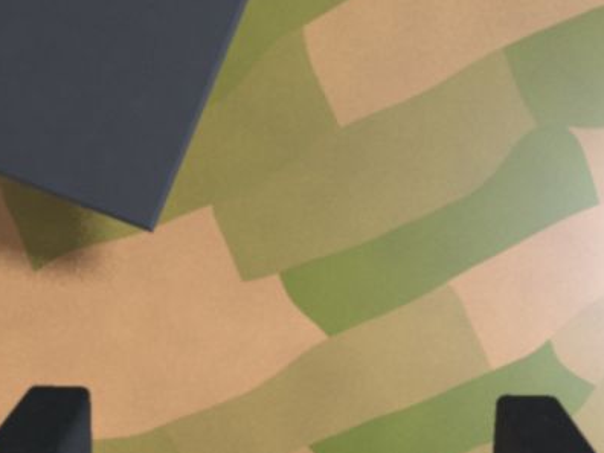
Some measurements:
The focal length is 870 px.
- Which sits further from the lens, the spot at pixel (38, 263) or the block seen at (70, 55)?
- The spot at pixel (38, 263)
- Compute the depth of the spot at pixel (313, 116) in camera coordinates. I need it in meters. A rough figure will do.
- 0.17 meters
- How far away does the spot at pixel (557, 23) sit from the point where this was shot? I need it in meters. A rough figure will do.
- 0.18 meters
- Determine the distance from the block seen at (70, 55) to the spot at pixel (38, 263). I need it in meters. A rough figure will do.
- 0.06 meters
- The spot at pixel (246, 200) — depth? I need it in meters. A rough figure will do.
- 0.17 meters
- Which is the closer of the two, the spot at pixel (93, 16) or the spot at pixel (545, 31)?
- The spot at pixel (93, 16)
- Would you say the spot at pixel (131, 417) sits under 0.07 meters away from the camera?
- No
